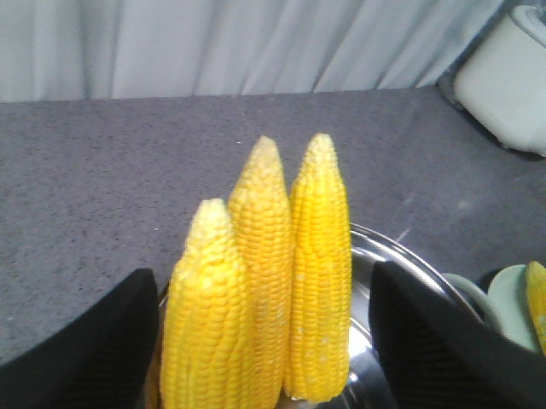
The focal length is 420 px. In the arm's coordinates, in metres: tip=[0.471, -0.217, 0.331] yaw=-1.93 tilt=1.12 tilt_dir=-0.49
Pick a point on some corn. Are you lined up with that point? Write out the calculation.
Corn: pixel (207, 368)
Going straight down, the gripper lands at: (191, 403)
Error right in the picture ~ 0.005 m
Error up in the picture ~ 0.013 m
Picture right, in the arm's axes = (cos(yaw), sin(yaw)) = (cos(-1.93), sin(-1.93)) = (-0.352, -0.936)
Picture up, in the arm's axes = (-sin(yaw), cos(yaw)) = (0.936, -0.352)
Move = error right * picture right + error up * picture up = 0.005 * (-0.352, -0.936) + 0.013 * (0.936, -0.352) = (0.010, -0.009) m
Target = tip + move = (0.471, -0.217) + (0.010, -0.009) = (0.481, -0.226) m
Distance to move = sqrt(0.010**2 + (-0.009)**2) = 0.013 m
Lined up (within 0.02 m)? 0.013 < 0.02, so yes
